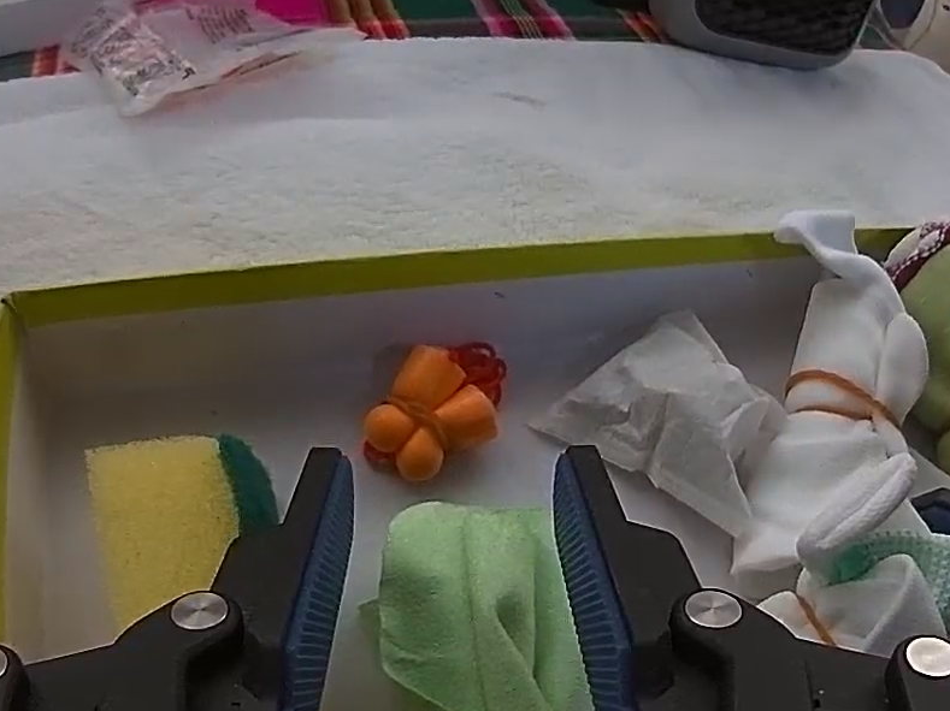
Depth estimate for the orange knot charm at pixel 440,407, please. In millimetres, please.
152 mm
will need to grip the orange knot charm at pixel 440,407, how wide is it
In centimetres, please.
2.3 cm
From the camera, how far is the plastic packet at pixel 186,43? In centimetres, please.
23.8 cm
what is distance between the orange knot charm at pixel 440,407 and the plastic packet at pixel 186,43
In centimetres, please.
16.4 cm
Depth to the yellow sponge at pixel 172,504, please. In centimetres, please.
11.1 cm
